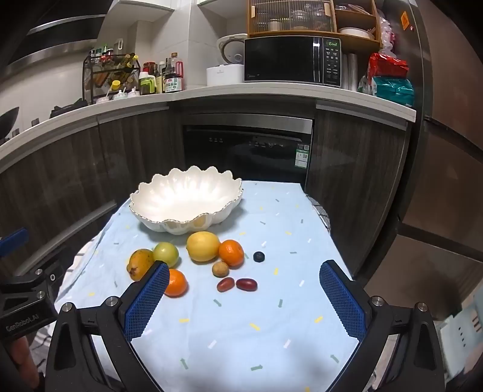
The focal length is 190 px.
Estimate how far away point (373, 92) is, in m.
0.41
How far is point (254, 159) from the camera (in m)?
0.69
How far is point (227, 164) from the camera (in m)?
0.77
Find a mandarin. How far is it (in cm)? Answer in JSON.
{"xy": [176, 282], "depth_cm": 24.6}
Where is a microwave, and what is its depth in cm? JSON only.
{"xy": [291, 62], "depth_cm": 57.7}
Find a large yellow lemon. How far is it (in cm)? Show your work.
Position in the image: (203, 246)
Edge pixels: (201, 231), (206, 262)
Apparent size = sqrt((206 - 201)^2 + (262 - 231)^2) = 31 px
Physical size ≈ 5.4 cm
Distance from the camera = focal length * physical size / apparent size = 190 * 5.4 / 31 = 33.1 cm
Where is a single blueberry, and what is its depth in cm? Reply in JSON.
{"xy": [259, 256], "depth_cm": 32.1}
